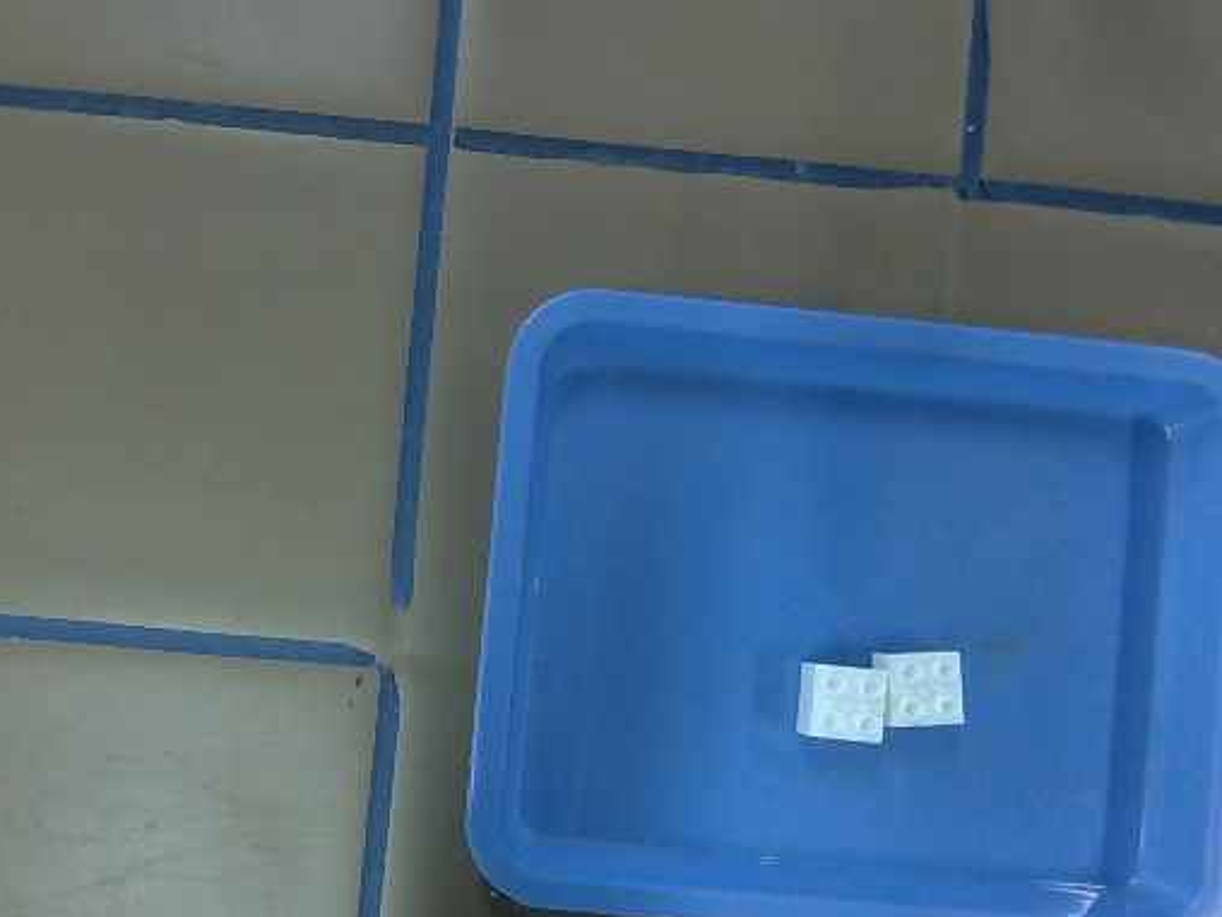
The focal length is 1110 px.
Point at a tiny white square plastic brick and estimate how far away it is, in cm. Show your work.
Pixel: (840, 696)
Edge pixels: (799, 699), (882, 707)
Apparent size = √((882 - 799)² + (707 - 699)²) = 83 px
Physical size ≈ 3.6 cm
Distance = focal length × physical size / apparent size = 1110 × 3.6 / 83 = 48.1 cm
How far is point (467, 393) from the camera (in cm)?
51.0
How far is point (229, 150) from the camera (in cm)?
51.1
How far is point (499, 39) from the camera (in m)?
0.515
